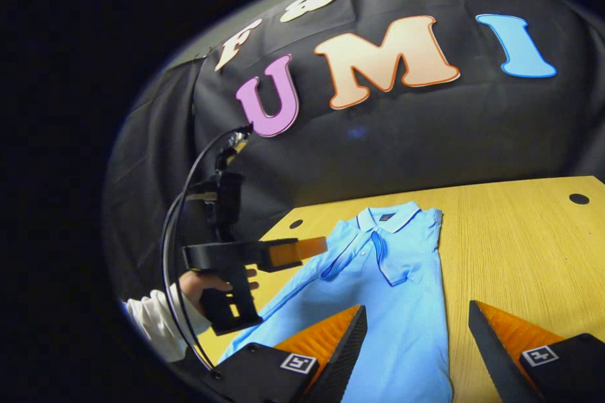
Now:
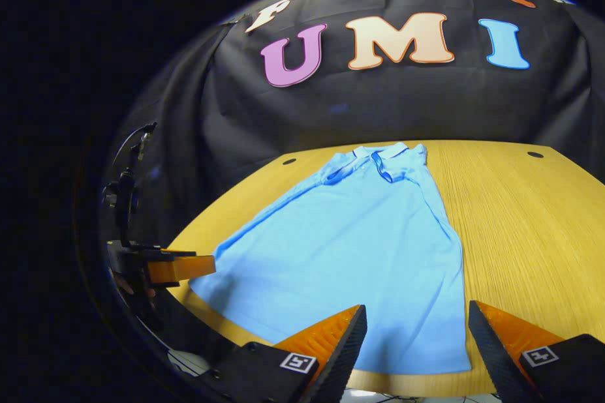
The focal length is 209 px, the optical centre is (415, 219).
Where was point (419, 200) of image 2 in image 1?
[423, 323]
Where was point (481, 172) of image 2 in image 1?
[511, 256]
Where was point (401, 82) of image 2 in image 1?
[400, 117]
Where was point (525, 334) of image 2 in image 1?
on the gripper
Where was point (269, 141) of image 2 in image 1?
[275, 196]
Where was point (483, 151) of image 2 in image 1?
[515, 204]
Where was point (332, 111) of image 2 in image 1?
[329, 161]
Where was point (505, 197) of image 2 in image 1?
[535, 312]
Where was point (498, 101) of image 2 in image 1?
[528, 125]
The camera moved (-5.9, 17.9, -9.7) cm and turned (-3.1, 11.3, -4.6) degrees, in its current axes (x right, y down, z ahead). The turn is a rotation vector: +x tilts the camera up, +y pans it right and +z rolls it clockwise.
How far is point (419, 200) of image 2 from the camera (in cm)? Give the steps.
Match in image 1: (423, 323)
Lens distortion: too large to triangulate
Depth ≈ 35.0 cm
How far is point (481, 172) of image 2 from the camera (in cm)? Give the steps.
Match in image 1: (511, 256)
Lens distortion: too large to triangulate
Depth ≈ 43.6 cm
